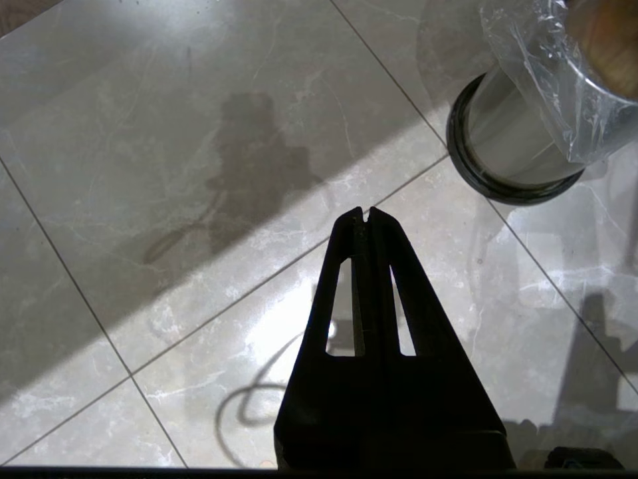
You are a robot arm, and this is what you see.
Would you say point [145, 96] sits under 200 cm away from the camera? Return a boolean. True
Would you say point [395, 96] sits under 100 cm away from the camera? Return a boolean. True
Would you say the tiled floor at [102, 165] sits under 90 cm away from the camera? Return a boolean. True
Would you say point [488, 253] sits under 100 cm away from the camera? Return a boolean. True
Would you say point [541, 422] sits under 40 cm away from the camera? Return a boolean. False
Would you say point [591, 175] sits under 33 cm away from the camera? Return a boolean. False
